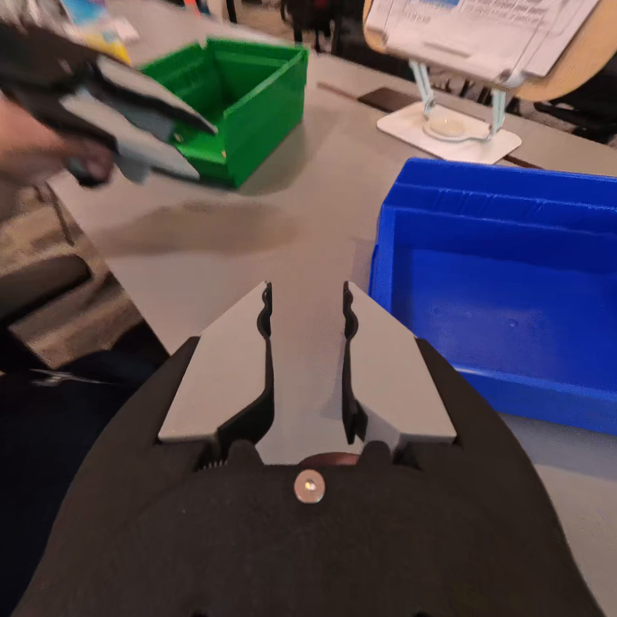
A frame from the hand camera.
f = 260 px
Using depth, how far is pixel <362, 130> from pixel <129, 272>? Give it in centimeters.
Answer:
Roughly 47.4 centimeters.
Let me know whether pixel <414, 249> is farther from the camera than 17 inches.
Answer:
No.
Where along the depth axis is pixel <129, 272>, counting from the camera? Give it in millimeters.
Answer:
Roughly 309 millimeters.
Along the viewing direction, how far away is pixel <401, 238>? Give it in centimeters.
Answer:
Roughly 32.1 centimeters.
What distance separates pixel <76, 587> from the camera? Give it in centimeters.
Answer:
Roughly 3.8 centimeters.
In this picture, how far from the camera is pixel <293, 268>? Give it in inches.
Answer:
Roughly 12.3 inches.
